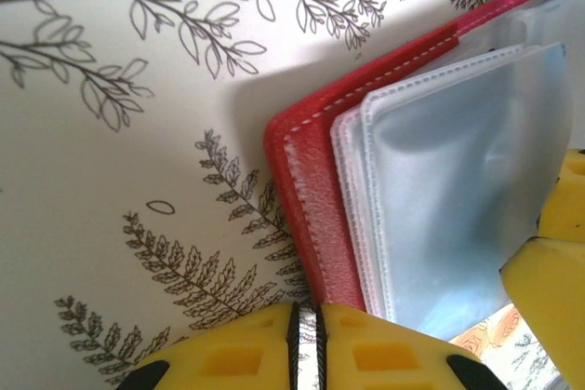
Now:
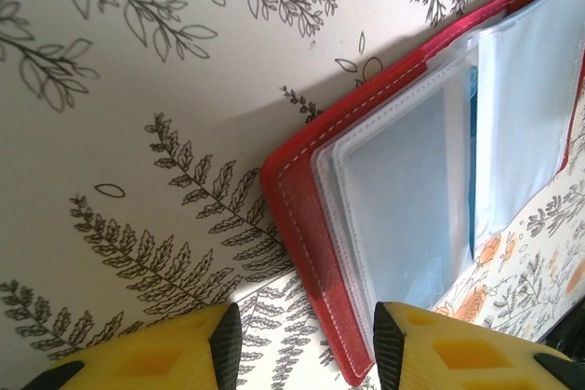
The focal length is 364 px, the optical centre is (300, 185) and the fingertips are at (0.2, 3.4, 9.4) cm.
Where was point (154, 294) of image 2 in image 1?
[200, 309]
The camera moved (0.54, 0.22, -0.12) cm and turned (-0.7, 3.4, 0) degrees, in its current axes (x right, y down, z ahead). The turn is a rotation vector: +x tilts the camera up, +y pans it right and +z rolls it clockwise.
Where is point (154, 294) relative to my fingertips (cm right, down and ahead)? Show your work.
Match in image 1: (200, 309)
Lens distortion: small
Without the rotation = (200, 309) rotated by (0.7, -3.4, 0) degrees = (177, 306)
Shift in x = 177 - 154 = 23 px
Pixels from centre = 177 - 300 = -123 px
Depth = (focal length · move right - pixels from centre · move ahead) / shift = (364 · 0.54 - (-123) · (-0.12)) / 23 = (196.56 - 14.76) / 23 = 181.8 / 23 = 7.9 cm
Right of the camera = (x - centre x) · depth / focal length = (154 - 300) · 7.9 / 364 = -3.2 cm
Down from the camera = (y - centre y) · depth / focal length = (294 - 185) · 7.9 / 364 = 2.4 cm
From the fingertips = (right, down, depth) - fingertips = (-3.2, 2.4, 7.9) - (0.2, 3.4, 9.4) = (-3.4, -1.0, -1.5) cm
If I closed now, would that point be between the fingertips? maybe
